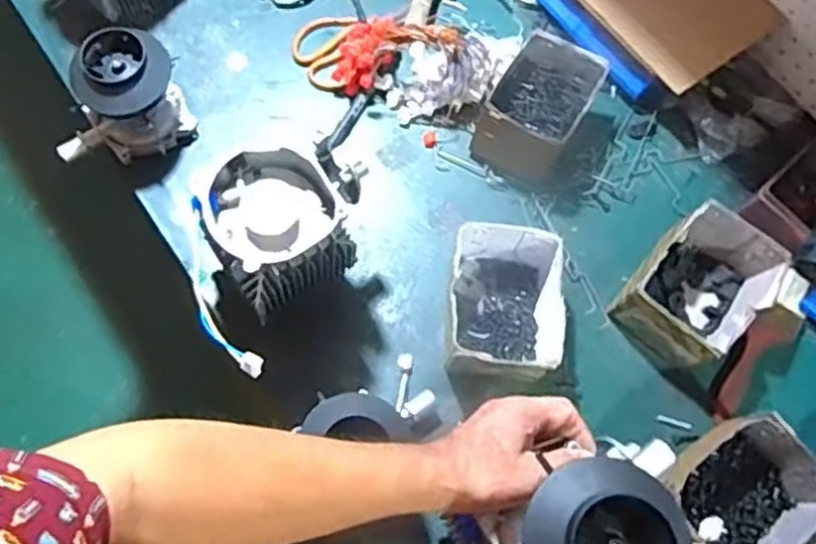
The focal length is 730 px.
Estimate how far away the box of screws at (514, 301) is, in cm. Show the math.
Edges: (508, 224), (508, 379)
True size ≈ 16.8 cm
Size in the image = 379 − 224 = 155 px
Depth = focal length × true size / size in the image = 730 × 16.8 / 155 = 79.1 cm
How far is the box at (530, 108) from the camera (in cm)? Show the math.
Edges: (572, 43), (499, 174)
True size ≈ 17.8 cm
Size in the image = √((572 − 499)² + (174 − 43)²) = 150 px
Depth = focal length × true size / size in the image = 730 × 17.8 / 150 = 86.6 cm
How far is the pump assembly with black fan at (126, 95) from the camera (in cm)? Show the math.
Edges: (60, 144), (187, 143)
True size ≈ 14.7 cm
Size in the image = √((187 − 60)² + (144 − 143)²) = 127 px
Depth = focal length × true size / size in the image = 730 × 14.7 / 127 = 84.5 cm
